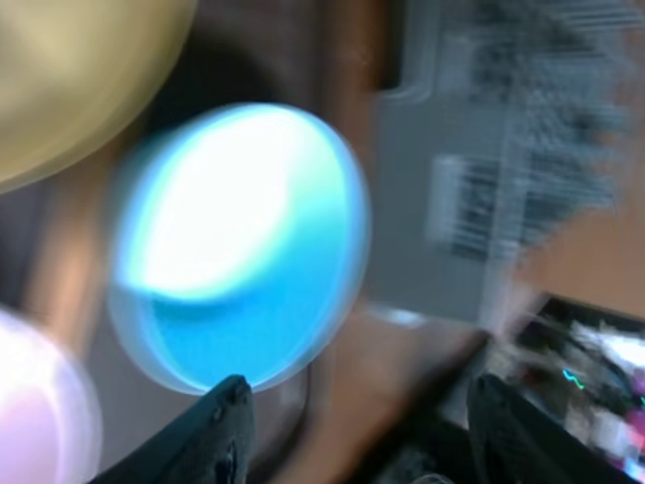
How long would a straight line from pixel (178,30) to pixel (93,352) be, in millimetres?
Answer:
136 millimetres
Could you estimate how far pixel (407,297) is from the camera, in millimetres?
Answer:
312 millimetres
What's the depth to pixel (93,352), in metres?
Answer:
0.186 metres
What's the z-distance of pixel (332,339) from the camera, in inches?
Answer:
12.3 inches
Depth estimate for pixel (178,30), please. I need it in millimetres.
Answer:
182 millimetres
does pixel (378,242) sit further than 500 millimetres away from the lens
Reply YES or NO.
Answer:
NO
